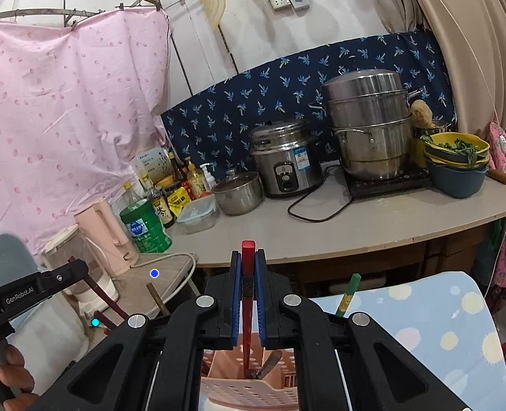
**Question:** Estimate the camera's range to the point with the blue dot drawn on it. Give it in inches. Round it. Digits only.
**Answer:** 22

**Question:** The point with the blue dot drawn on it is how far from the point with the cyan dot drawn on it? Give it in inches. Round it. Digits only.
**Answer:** 9

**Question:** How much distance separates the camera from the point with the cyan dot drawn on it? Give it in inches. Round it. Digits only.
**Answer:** 15

